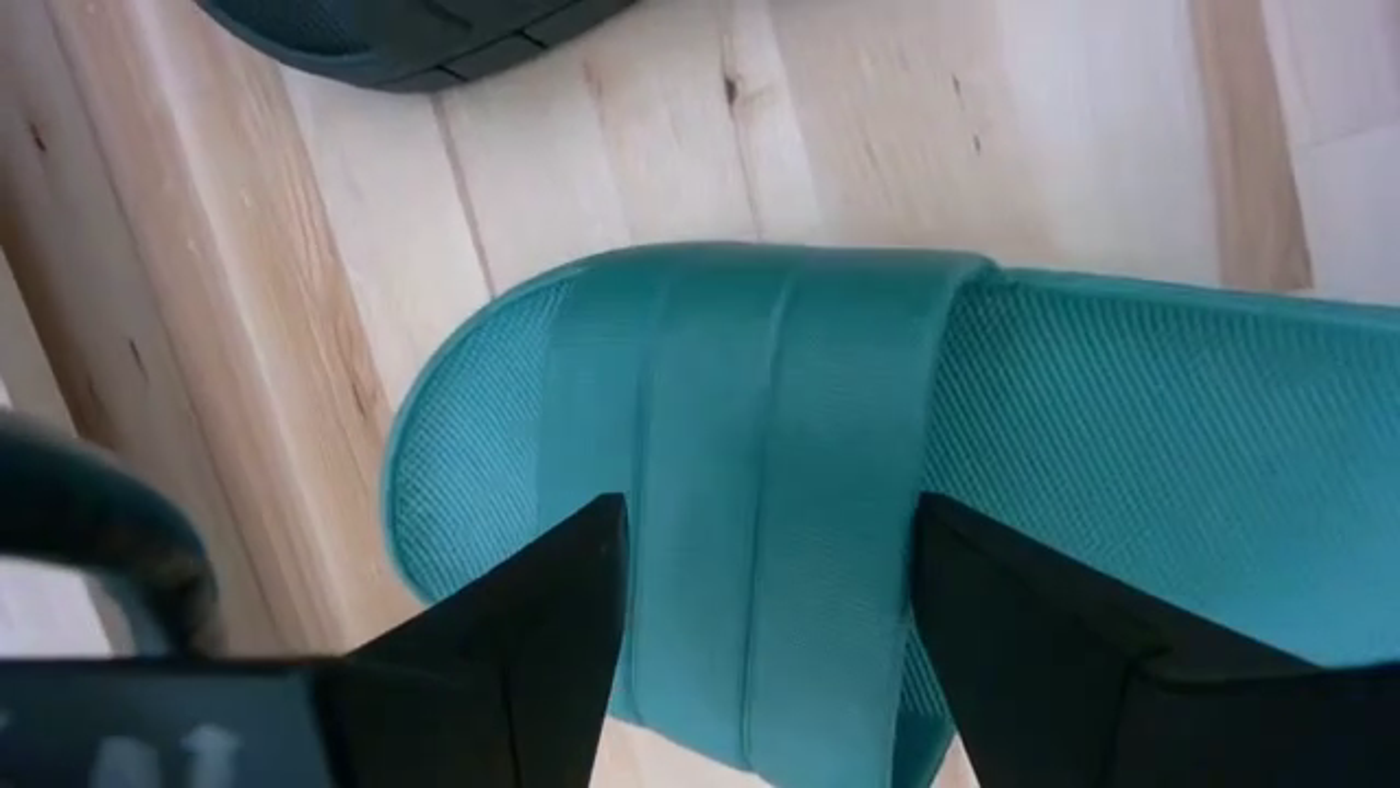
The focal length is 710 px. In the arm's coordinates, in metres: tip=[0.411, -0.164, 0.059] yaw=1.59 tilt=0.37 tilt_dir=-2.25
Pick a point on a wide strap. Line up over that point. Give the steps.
Wide strap: pixel (764, 438)
Where the gripper would land: (773, 519)
Offset right in the picture ≈ -0.002 m
Offset up in the picture ≈ 0.013 m
Picture right, in the arm's axes = (cos(yaw), sin(yaw)) = (cos(1.59), sin(1.59)) = (-0.019, 1.000)
Picture up, in the arm's axes = (-sin(yaw), cos(yaw)) = (-1.000, -0.019)
Move = offset right × picture right + offset up × picture up = -0.002 × (-0.019, 1.000) + 0.013 × (-1.000, -0.019) = (-0.013, -0.002) m
Target = tip + move = (0.411, -0.164) + (-0.013, -0.002) = (0.398, -0.166) m
Length of the move = √((-0.013)² + (-0.002)²) = 0.013 m
Lined up before moving (within 0.02 m)? 0.013 < 0.02, so yes
